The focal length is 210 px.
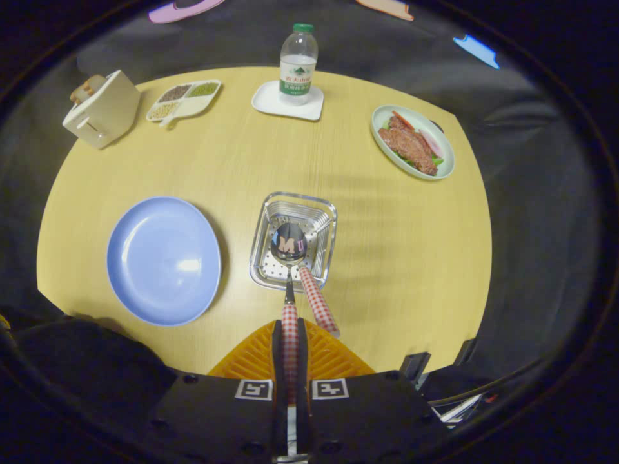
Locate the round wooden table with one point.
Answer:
[391, 258]

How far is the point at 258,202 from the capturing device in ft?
1.003

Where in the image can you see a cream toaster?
(101, 111)

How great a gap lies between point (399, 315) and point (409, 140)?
356 mm

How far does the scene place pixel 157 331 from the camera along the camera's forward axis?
230 mm

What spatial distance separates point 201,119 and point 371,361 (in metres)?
0.595

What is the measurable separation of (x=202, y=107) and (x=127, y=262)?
0.361 meters

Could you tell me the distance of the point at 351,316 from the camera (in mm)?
286

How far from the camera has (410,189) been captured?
0.353 meters

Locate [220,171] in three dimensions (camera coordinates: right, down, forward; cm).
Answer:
(-14.2, -11.5, 30.7)

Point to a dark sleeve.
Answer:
(88,367)

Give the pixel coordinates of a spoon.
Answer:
(289,245)

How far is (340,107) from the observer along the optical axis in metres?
0.376

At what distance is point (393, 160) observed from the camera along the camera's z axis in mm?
338

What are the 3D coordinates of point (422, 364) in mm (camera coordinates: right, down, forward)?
(210, 264, 262)

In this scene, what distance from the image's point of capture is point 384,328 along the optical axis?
0.290m

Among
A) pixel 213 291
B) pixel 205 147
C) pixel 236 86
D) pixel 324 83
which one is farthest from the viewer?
pixel 324 83

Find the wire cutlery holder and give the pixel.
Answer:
(268, 222)

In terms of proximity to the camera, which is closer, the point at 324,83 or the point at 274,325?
the point at 274,325

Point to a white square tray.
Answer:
[269,103]

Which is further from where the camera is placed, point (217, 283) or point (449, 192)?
point (449, 192)

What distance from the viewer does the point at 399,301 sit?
0.304 metres

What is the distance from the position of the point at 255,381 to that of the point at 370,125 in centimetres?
47.1
